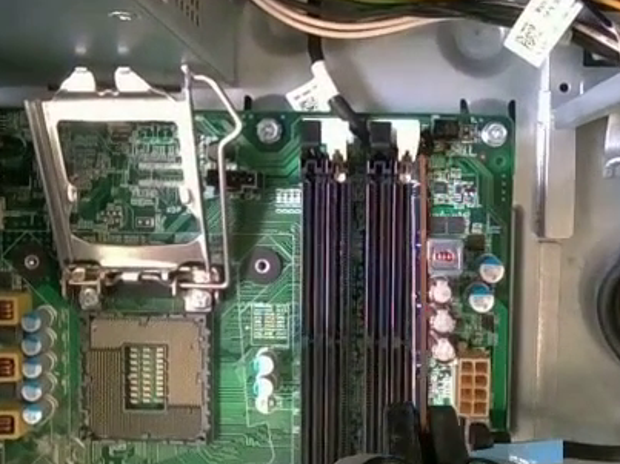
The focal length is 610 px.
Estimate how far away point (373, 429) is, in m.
0.193
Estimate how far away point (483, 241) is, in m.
0.196
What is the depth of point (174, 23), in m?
0.142
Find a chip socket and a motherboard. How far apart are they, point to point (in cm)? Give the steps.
Chip socket: at (143, 360), depth ≈ 19.6 cm
Motherboard: at (76, 397), depth ≈ 19.6 cm
Gap across the image ≈ 2.6 cm
Depth gap = 19.6 − 19.6 = 0.0 cm
Total distance = √(gap across the image² + depth gap²) = √(2.6² + 0.0²) = 2.6 cm
